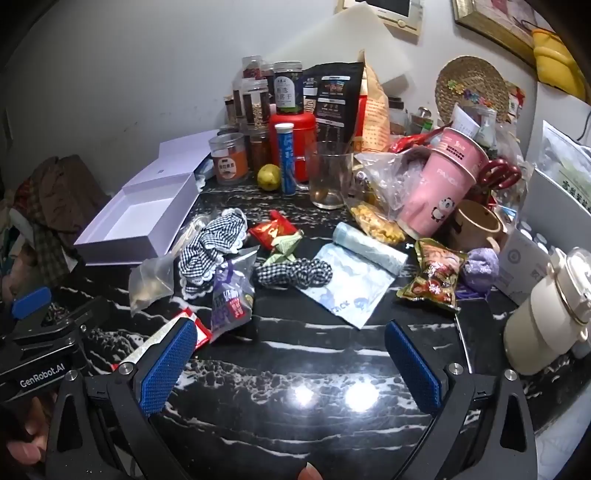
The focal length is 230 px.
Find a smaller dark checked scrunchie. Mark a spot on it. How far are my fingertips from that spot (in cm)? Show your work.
Where the fingertips would meet: pixel (293, 314), depth ≈ 12.9 cm
Smaller dark checked scrunchie: pixel (296, 273), depth ≈ 27.4 cm
Forward = object depth - fingertip depth = 27.4 - 12.9 = 14.5 cm
Right of the fingertips ≈ 0.4 cm
Down from the fingertips ≈ -1.1 cm
Straight-line distance = √(forward² + right² + down²) = √(14.5² + 0.4² + (-1.1)²) = 14.5 cm
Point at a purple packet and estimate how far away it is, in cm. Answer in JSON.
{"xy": [233, 295], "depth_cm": 23.0}
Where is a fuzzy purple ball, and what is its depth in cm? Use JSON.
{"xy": [480, 266], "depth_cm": 23.6}
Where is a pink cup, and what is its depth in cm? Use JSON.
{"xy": [440, 188], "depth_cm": 26.3}
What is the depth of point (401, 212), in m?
0.316
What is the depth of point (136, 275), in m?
0.262
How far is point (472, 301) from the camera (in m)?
0.244
